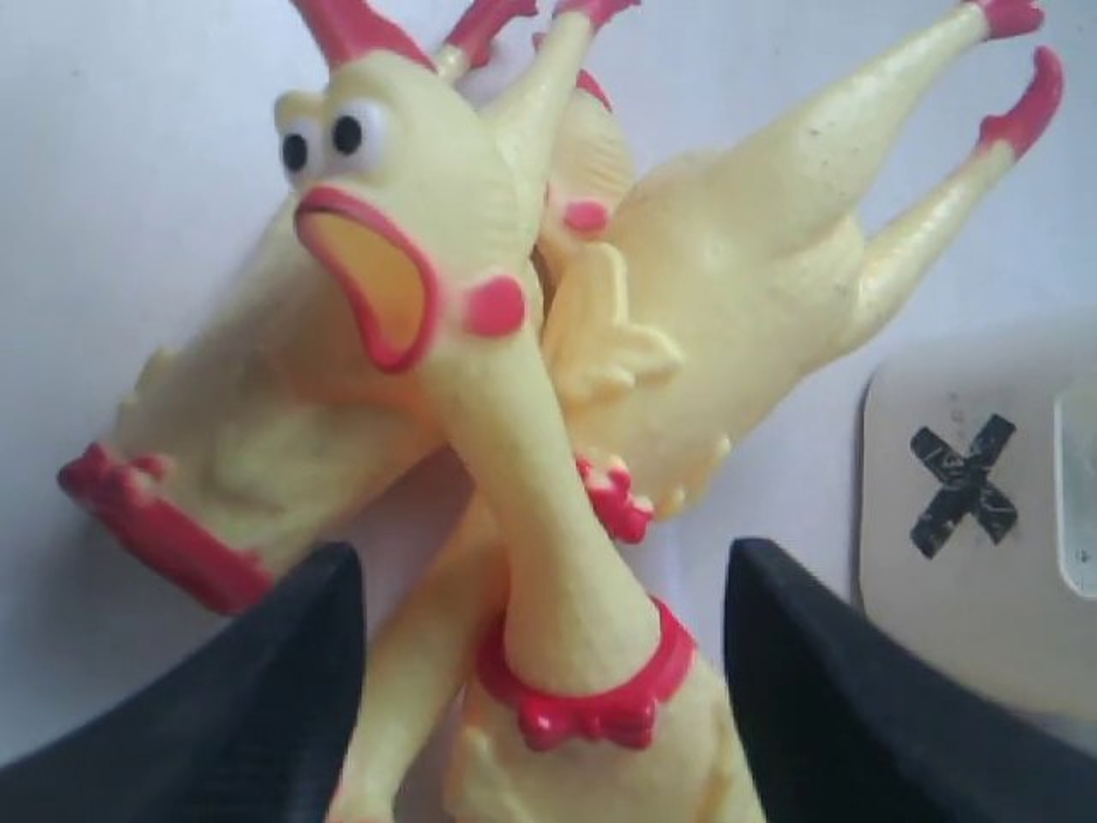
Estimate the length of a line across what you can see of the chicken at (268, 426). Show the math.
Physical size: about 5.9 cm
Opposite edges: (183, 348), (358, 508)
Apparent size = sqrt((358 - 183)^2 + (508 - 348)^2) = 237 px
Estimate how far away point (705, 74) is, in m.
0.389
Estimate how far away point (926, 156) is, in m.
0.491
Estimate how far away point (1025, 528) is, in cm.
32.4
